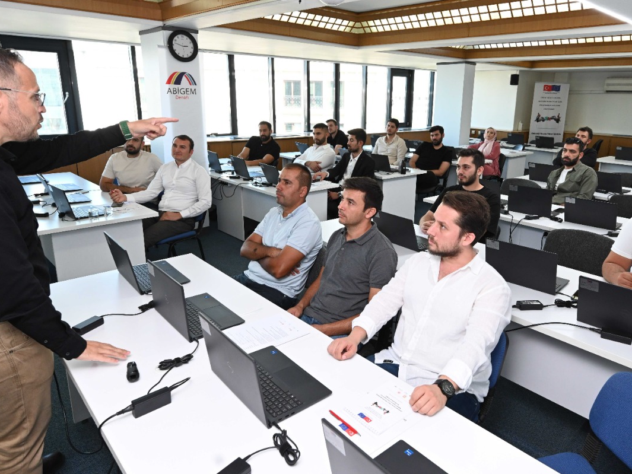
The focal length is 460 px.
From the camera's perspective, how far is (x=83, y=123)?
769 centimetres

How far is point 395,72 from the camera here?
11.8 m

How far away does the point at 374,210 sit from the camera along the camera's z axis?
258 centimetres

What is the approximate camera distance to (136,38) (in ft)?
22.4

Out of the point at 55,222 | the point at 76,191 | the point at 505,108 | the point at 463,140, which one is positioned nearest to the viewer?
the point at 55,222

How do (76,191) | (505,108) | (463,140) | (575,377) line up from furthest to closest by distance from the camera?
(505,108) → (463,140) → (76,191) → (575,377)

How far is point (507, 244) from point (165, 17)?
4.62 meters

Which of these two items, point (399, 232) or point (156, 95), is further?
point (156, 95)

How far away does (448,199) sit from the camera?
1.96 meters

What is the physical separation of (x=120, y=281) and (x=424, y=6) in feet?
17.1

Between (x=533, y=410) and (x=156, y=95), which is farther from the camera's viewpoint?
(x=156, y=95)

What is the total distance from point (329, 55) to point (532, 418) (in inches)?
308

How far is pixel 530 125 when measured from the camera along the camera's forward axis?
12.5 metres

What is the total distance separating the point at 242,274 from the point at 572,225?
288cm

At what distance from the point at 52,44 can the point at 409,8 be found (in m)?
5.29

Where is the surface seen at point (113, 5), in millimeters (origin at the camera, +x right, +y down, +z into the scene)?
(-2080, -2386, 4909)

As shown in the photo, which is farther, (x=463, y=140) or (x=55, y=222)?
(x=463, y=140)

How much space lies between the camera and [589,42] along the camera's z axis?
7072mm

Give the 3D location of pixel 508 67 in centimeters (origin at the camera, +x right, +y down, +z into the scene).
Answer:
(479, -421, 1117)

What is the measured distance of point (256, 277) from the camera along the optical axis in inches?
124

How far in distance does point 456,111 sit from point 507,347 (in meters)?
9.01

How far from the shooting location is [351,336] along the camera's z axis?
1.97 meters

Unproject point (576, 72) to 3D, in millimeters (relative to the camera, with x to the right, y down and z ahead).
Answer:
(7168, -4515, 12261)
